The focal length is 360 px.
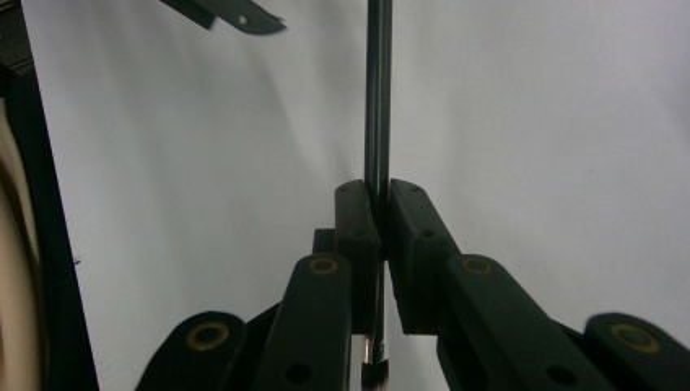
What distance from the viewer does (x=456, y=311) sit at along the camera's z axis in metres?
0.066

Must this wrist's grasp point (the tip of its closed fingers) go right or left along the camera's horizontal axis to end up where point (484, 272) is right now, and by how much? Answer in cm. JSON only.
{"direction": "right", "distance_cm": 1.8}

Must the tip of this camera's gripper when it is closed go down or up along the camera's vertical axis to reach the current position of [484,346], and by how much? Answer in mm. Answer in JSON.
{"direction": "down", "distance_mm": 17}

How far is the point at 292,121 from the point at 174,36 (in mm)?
76

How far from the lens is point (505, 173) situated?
14.7 cm

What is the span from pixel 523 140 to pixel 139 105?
177mm

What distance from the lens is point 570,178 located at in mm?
144

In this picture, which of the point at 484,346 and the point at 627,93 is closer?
the point at 484,346

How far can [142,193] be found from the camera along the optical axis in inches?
6.46

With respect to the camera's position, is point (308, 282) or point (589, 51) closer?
point (308, 282)

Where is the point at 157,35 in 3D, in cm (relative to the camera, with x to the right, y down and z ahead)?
(-9.3, -7.9, 17.4)

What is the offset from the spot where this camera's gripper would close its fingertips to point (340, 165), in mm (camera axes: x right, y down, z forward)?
(-10, -20, 43)

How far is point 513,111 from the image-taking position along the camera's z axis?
0.150 meters

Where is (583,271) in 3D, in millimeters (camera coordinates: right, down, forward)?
(94, 30, 139)

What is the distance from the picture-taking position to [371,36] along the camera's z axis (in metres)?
0.091

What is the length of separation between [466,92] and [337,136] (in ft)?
0.194

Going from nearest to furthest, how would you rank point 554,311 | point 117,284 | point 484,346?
1. point 484,346
2. point 554,311
3. point 117,284

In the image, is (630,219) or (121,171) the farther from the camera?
(121,171)

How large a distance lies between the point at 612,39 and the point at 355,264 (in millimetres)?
156

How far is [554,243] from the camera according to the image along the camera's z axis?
0.141m

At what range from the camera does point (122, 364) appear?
15.5 centimetres

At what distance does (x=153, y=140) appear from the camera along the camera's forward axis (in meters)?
0.167

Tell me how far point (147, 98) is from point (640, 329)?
0.195 meters

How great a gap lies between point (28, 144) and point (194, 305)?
120 mm

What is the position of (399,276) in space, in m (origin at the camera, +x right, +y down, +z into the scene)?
(0.013, 0.019, 0.084)

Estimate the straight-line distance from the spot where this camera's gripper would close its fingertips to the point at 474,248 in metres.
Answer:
0.057

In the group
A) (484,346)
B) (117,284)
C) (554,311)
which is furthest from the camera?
(117,284)
